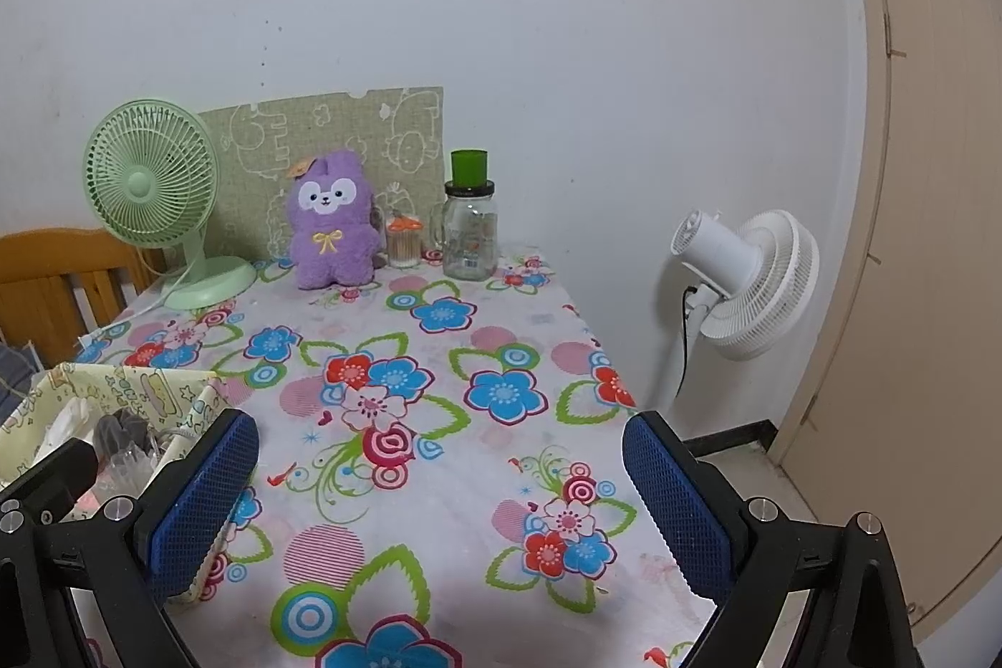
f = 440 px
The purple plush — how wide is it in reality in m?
Approx. 0.125 meters
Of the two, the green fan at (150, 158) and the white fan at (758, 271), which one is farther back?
The white fan
